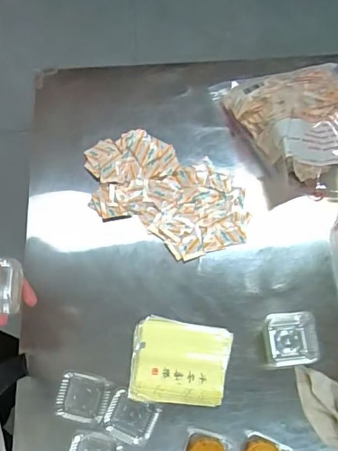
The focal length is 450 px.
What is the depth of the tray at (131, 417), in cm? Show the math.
Edges: (108, 407), (153, 429)
Real span: about 6.6 cm
Apparent span = sqrt((153 - 108)^2 + (429 - 407)^2) = 50 px
Distance = focal length * real span / apparent span = 450 * 6.6 / 50 = 59.4 cm
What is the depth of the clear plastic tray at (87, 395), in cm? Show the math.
Edges: (58, 391), (108, 405)
Real span: about 7.0 cm
Apparent span = sqrt((108 - 58)^2 + (405 - 391)^2) = 52 px
Distance = focal length * real span / apparent span = 450 * 7.0 / 52 = 60.6 cm
